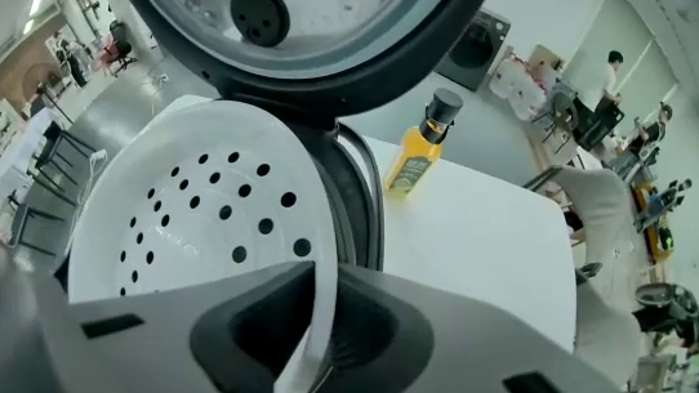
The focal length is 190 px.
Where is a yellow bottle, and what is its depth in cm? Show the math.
Pixel: (421, 146)
Edge pixels: (404, 135), (440, 153)
Span in pixels = √((440 − 404)² + (153 − 135)²) = 40 px
Physical span ≈ 5.5 cm
Distance = focal length × physical span ÷ span in pixels = 190 × 5.5 ÷ 40 = 26.1 cm
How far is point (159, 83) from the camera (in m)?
1.934
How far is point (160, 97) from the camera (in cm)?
174.5
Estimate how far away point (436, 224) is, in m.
0.331
